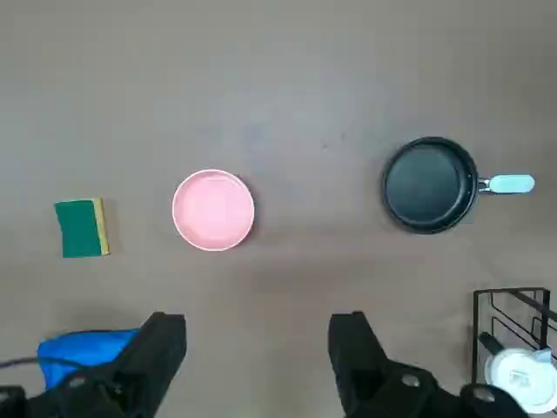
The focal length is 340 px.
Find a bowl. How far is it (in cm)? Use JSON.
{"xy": [212, 209], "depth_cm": 58.6}
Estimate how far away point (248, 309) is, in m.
0.628
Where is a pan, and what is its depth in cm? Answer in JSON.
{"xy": [430, 185], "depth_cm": 58.9}
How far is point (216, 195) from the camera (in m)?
0.583
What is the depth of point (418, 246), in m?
0.608
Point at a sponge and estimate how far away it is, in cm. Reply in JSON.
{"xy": [82, 227], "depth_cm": 58.5}
